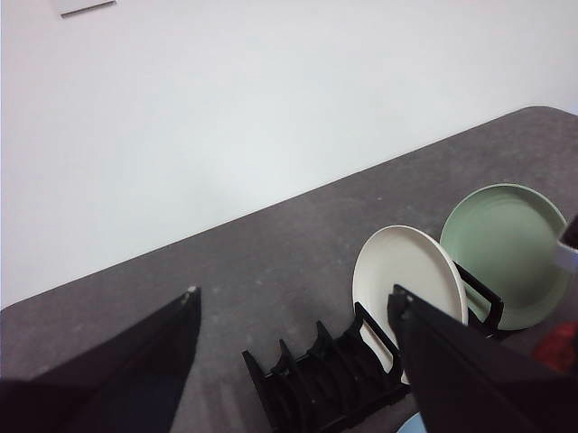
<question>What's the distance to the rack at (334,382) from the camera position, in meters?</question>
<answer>Roughly 0.545 meters.</answer>
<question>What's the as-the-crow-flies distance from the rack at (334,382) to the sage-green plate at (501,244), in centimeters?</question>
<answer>roughly 30.7 centimeters</answer>
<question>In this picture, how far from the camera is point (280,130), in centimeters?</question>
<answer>About 87.0 centimeters from the camera.</answer>
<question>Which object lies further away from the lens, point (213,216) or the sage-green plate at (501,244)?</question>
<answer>Point (213,216) is further away.</answer>
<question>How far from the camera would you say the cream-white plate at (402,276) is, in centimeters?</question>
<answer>It's roughly 55.6 centimeters from the lens.</answer>
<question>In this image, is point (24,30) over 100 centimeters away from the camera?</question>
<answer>No.</answer>
